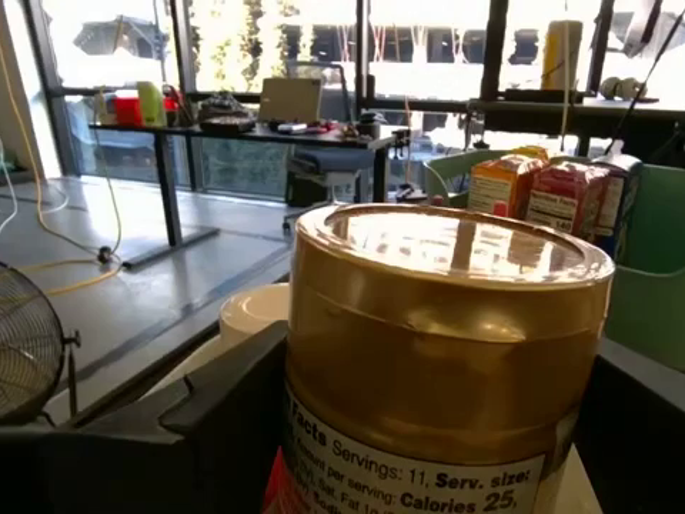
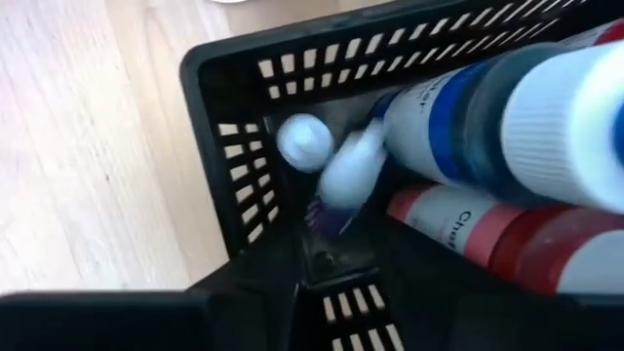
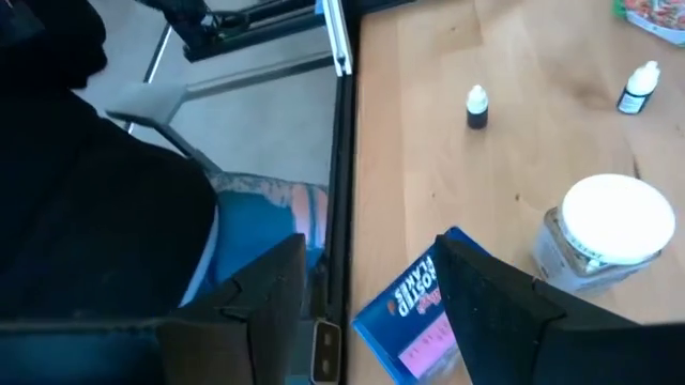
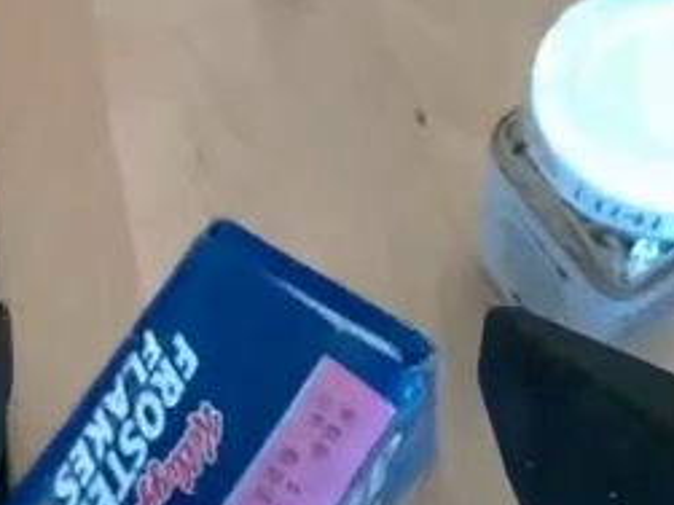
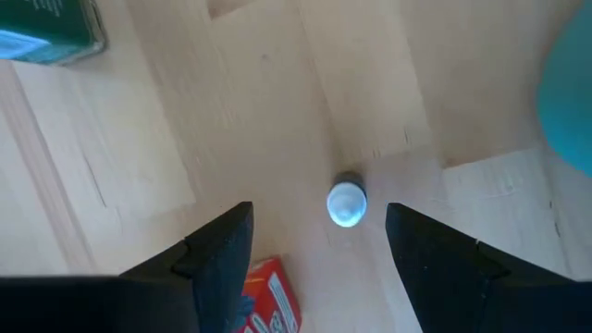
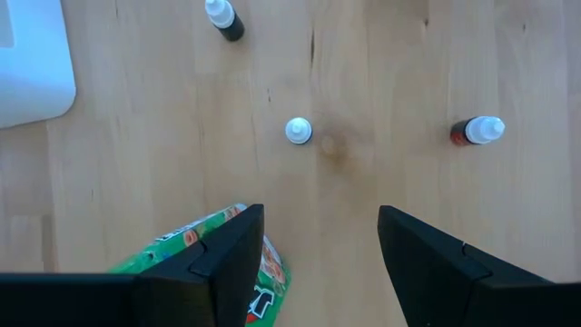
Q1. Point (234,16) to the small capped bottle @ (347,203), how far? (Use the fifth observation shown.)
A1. My estimate is 4.6 inches.

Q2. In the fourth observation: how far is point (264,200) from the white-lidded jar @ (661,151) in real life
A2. Roughly 5.6 inches in a straight line.

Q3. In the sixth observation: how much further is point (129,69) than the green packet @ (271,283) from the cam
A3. Approximately 2.0 inches.

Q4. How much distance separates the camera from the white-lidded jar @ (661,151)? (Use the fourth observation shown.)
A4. About 5.8 inches from the camera.

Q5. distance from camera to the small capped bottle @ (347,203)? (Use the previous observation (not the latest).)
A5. 5.2 inches, roughly.

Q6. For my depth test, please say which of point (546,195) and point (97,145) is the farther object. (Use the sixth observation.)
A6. Point (97,145), it's more distant.

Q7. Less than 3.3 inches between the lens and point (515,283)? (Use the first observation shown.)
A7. yes

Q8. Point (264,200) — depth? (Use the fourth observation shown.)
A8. Roughly 10.6 inches from the viewpoint.

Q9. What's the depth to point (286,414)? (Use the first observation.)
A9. The camera is 3.6 inches from point (286,414).

